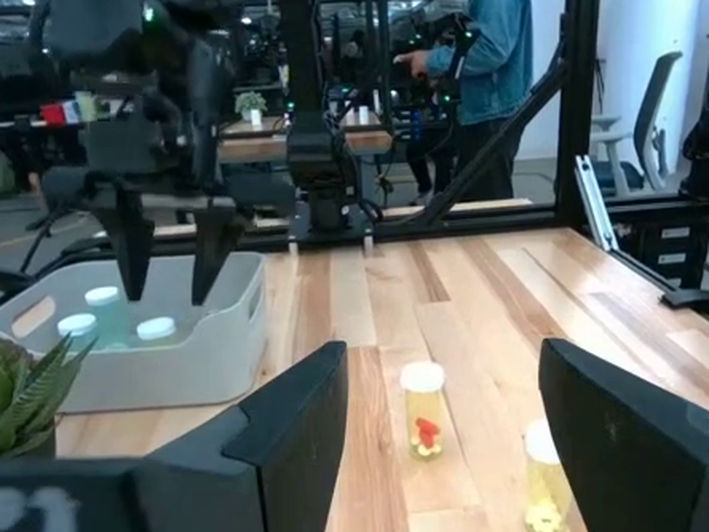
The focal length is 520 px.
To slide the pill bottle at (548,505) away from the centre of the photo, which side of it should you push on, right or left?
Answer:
left
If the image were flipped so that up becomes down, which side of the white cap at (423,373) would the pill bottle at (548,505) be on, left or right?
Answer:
right
